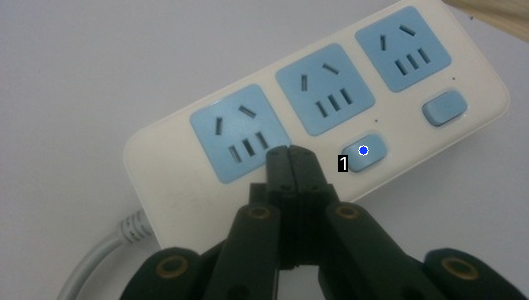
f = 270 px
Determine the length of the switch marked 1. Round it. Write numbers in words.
Two centimetres
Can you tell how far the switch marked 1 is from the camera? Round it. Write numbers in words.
Eleven centimetres
